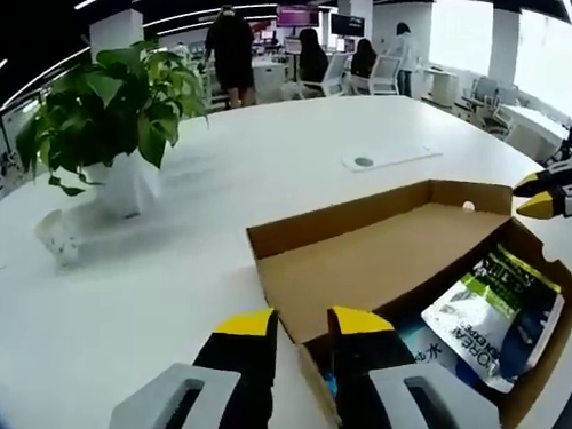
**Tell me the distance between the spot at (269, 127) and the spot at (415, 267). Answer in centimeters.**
61.0 centimeters.

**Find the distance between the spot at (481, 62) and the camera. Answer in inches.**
113.7 inches.

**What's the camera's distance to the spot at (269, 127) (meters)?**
0.689 meters.

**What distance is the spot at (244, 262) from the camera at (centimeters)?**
31.0 centimeters.

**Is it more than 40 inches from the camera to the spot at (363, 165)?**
Nope.

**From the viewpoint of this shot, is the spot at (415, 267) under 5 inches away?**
Nope.

